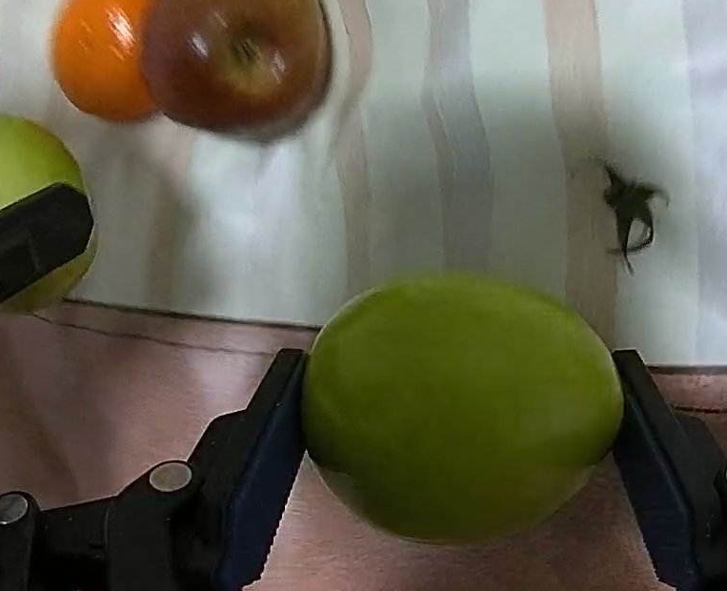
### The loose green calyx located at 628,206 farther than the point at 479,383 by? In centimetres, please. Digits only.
3.8

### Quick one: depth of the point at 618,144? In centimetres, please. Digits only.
12.9

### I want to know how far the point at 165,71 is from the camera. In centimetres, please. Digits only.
16.9

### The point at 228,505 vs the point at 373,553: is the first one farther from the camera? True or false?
false

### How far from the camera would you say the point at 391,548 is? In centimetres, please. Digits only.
19.8

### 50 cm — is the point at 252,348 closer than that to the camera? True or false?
true

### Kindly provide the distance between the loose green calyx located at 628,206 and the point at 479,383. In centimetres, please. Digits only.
6.9

